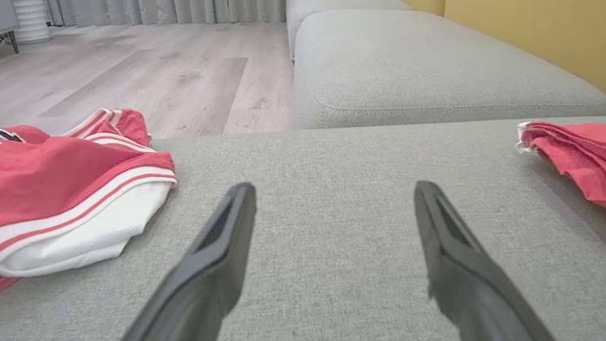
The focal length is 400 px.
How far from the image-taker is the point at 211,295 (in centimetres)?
7.5

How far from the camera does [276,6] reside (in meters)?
3.572

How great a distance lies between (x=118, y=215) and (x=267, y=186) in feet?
0.360

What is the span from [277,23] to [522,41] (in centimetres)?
286.4

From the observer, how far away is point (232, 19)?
11.849 ft

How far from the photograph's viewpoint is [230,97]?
175.2cm

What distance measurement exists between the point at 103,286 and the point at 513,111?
628mm

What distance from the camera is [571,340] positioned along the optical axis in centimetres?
19.1

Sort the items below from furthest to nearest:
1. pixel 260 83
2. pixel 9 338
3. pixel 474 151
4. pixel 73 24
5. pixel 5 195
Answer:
pixel 73 24 > pixel 260 83 > pixel 474 151 > pixel 5 195 > pixel 9 338

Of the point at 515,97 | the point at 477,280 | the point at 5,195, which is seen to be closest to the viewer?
the point at 477,280

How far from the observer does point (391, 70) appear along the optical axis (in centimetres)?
71.1

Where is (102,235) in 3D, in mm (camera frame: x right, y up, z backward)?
(-125, -41, -260)

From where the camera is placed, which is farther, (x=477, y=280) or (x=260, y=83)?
(x=260, y=83)

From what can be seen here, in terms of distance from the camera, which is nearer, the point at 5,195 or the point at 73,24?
the point at 5,195

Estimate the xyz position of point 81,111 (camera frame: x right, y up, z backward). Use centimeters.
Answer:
(-87.8, 23.7, -163.9)

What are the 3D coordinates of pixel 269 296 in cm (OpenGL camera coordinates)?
(-1.8, -7.0, -22.7)

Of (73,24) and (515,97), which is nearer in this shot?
(515,97)

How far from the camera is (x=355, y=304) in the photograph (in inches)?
8.59

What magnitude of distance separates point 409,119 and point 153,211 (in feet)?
1.477

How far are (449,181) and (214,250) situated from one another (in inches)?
10.72

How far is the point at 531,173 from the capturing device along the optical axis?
0.324 m

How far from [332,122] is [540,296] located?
45.5 centimetres

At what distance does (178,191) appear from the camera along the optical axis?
0.331 m
